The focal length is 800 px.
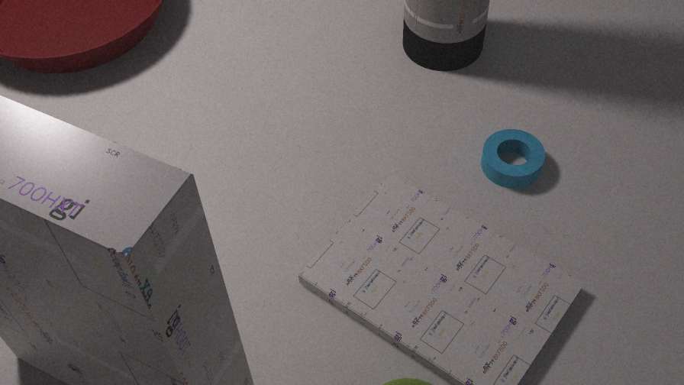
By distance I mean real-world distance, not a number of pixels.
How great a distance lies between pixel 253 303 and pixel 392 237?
0.135m

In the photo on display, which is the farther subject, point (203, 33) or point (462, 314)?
point (203, 33)

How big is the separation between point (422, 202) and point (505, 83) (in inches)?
7.45

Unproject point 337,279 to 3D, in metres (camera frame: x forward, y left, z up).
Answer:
(0.688, 0.004, -0.075)

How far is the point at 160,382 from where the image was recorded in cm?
50.6

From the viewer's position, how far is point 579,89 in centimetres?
83.1

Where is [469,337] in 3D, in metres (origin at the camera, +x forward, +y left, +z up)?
(0.651, -0.104, -0.118)

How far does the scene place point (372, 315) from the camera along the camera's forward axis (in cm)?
66.6

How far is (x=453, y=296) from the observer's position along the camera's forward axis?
674 mm

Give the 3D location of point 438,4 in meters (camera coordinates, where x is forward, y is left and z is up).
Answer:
(0.783, -0.095, 0.185)

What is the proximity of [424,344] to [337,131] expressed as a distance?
0.255 meters

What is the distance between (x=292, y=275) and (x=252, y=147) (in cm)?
15.7

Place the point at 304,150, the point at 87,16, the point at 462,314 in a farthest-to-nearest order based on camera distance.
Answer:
the point at 87,16 > the point at 304,150 > the point at 462,314

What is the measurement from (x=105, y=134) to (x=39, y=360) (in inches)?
10.41

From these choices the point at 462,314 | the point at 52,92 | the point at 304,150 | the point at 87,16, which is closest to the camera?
the point at 462,314

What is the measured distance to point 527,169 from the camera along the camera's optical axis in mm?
745

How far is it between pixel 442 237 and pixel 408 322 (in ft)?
0.296

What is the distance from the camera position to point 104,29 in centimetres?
90.4

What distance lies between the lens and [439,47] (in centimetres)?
82.7

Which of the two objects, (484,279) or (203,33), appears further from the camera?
(203,33)

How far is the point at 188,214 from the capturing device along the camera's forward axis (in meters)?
0.411

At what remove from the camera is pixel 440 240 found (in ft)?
2.325
